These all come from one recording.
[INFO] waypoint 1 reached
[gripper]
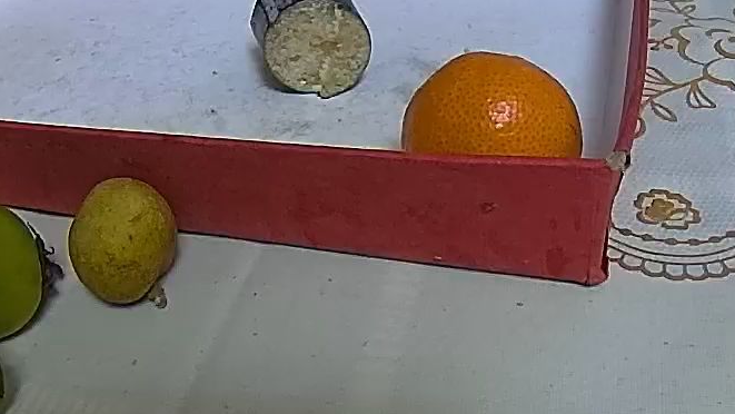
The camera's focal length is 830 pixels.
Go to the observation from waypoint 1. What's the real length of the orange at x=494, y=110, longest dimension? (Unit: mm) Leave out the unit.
41

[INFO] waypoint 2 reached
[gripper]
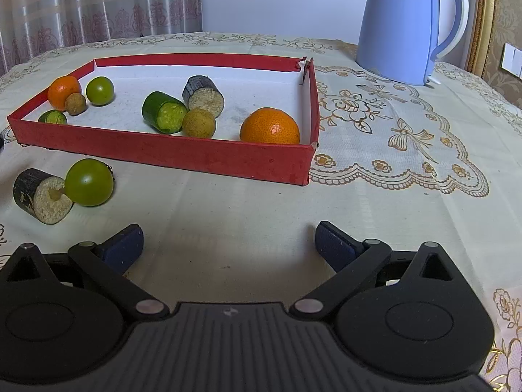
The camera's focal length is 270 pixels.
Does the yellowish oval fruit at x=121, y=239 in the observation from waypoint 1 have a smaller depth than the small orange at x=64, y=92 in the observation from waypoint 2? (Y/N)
Y

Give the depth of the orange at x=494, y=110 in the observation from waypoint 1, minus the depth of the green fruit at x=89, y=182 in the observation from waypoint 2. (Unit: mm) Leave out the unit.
27

